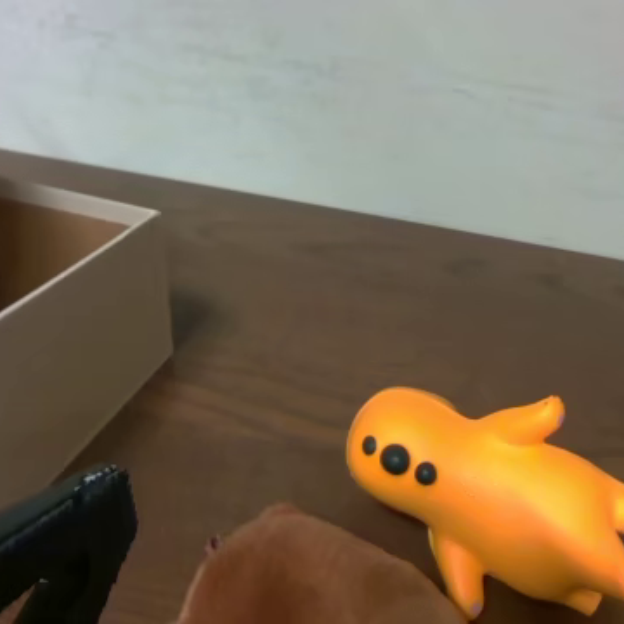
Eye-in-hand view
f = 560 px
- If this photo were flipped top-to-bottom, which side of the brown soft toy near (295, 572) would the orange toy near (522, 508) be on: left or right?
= right
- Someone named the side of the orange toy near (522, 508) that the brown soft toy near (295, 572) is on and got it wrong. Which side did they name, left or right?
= right
